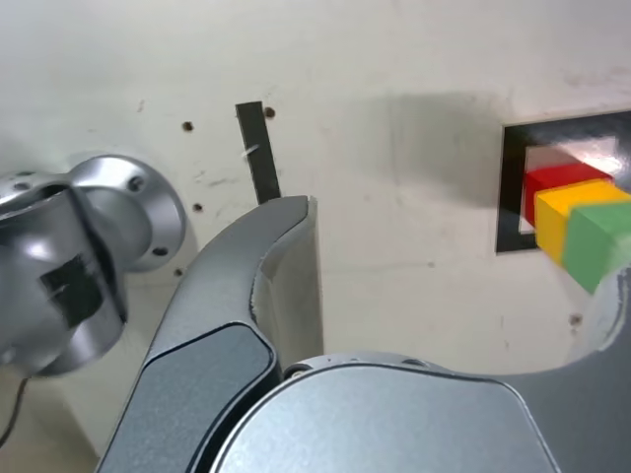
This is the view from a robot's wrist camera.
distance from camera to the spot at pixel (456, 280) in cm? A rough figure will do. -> That's 34cm.
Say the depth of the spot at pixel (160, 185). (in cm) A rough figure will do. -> Close to 31cm.
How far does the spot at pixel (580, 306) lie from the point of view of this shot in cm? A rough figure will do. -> Roughly 34cm from the viewpoint.
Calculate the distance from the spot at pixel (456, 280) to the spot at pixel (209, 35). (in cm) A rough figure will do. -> Somewhere around 28cm.
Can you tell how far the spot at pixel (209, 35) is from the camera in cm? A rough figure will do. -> 26cm.
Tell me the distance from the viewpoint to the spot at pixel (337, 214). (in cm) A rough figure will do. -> Approximately 32cm.
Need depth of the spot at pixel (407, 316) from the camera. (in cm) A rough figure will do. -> Roughly 36cm from the viewpoint.
